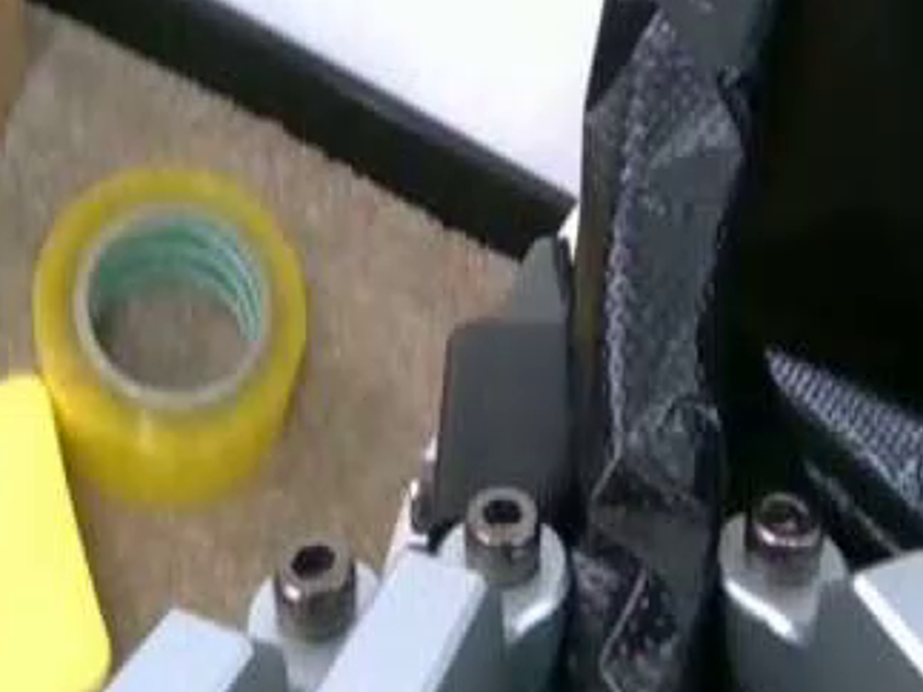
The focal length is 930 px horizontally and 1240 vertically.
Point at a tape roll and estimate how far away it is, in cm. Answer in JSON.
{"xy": [158, 444], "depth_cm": 40.4}
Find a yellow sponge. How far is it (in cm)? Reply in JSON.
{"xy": [7, 644], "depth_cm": 36.0}
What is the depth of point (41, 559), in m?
0.376
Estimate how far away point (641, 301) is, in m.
0.106
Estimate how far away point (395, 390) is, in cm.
49.6
